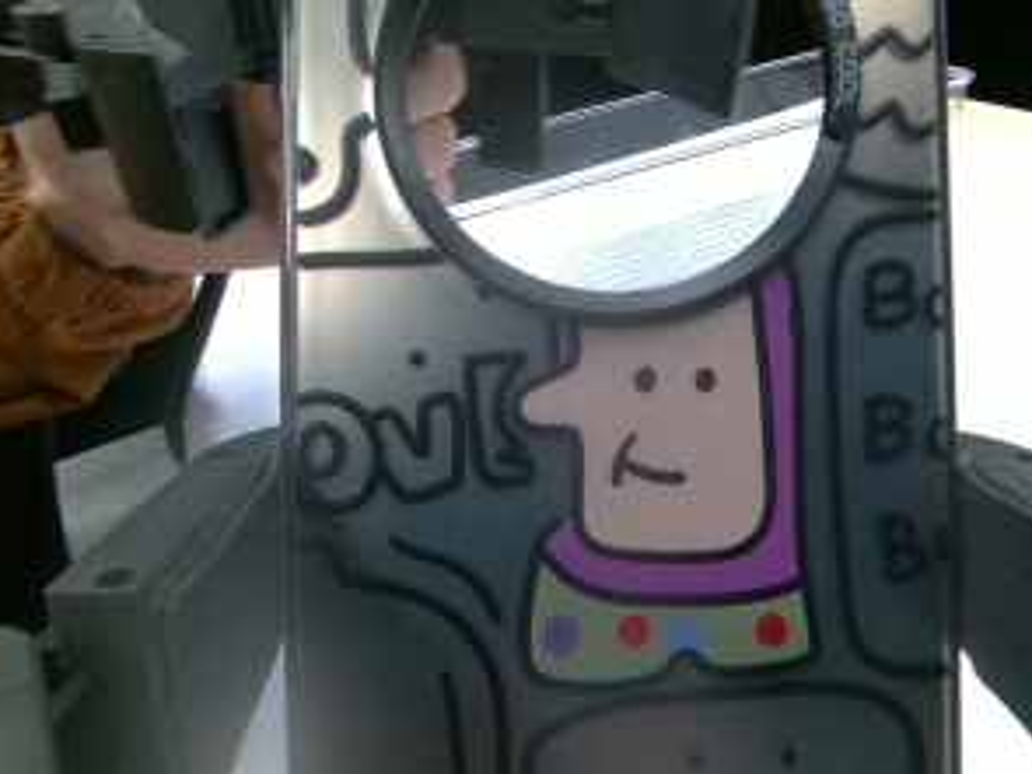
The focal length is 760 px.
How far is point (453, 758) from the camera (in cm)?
7.8
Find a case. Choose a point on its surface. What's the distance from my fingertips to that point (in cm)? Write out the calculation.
Where the fingertips would meet: pixel (601, 464), depth ≈ 11.2 cm
Case: pixel (624, 488), depth ≈ 7.6 cm
Ahead = object depth - fingertip depth = 7.6 - 11.2 = -3.6 cm
Right of the fingertips ≈ -0.1 cm
Down from the fingertips ≈ 0.0 cm
Distance = √(ahead² + right² + down²) = √((-3.6)² + (-0.1)² + 0.0²) = 3.6 cm
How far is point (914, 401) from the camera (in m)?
0.076
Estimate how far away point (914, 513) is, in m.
0.076
